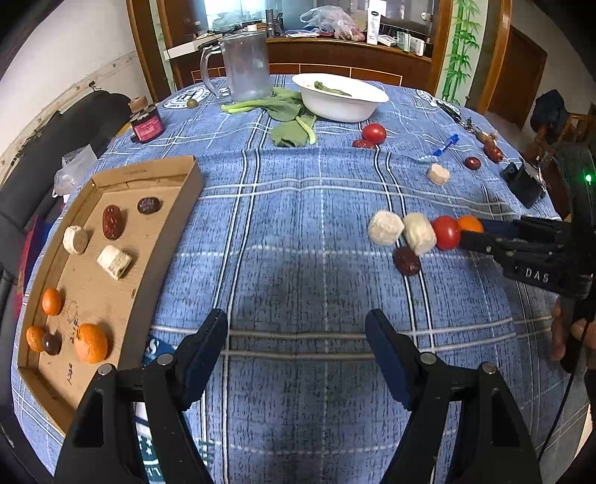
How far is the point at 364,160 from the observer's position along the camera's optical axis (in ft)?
0.829

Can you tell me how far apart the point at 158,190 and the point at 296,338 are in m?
0.235

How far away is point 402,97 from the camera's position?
38.2 cm

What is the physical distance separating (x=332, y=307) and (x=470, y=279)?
0.139 m

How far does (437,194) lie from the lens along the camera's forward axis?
22.7cm

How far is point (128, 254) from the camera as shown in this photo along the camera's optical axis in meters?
0.189

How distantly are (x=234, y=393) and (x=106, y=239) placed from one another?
224 millimetres

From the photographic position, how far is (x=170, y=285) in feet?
0.574

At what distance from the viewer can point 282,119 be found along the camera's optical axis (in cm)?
31.0

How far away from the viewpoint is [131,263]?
18.3 cm

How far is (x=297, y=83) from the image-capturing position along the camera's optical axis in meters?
0.259

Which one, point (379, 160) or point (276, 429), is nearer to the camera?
point (276, 429)

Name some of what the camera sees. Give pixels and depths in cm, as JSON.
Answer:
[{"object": "tray", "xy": [164, 223], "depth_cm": 16.4}]

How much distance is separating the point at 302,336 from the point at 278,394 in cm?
4.5

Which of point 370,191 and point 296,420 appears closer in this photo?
point 296,420

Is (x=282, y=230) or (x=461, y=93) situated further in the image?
(x=461, y=93)

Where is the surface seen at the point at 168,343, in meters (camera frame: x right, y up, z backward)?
(-0.101, -0.072, -0.148)

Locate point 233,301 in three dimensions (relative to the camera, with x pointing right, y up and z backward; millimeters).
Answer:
(-48, -38, -166)
